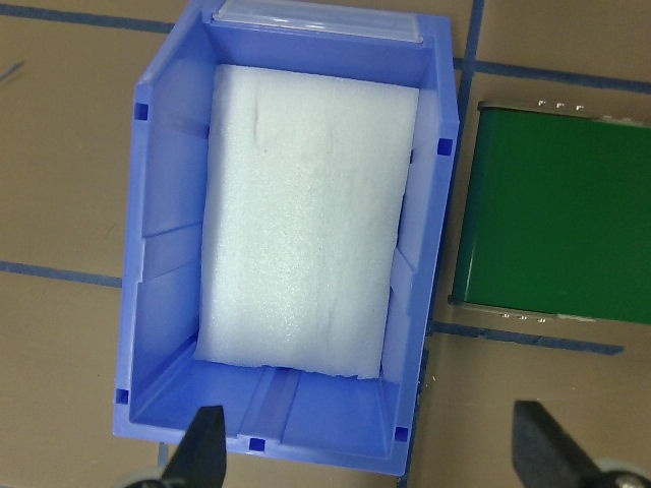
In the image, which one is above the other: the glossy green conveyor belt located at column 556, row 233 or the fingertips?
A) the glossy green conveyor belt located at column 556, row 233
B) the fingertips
A) the glossy green conveyor belt located at column 556, row 233

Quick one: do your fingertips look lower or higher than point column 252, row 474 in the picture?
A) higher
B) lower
A) higher

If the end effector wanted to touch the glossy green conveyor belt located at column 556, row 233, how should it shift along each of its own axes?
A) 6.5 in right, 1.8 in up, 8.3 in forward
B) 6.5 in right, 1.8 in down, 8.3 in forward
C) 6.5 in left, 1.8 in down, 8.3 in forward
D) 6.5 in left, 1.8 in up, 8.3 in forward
A) 6.5 in right, 1.8 in up, 8.3 in forward

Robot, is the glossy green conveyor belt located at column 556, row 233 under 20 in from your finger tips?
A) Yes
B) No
A) Yes

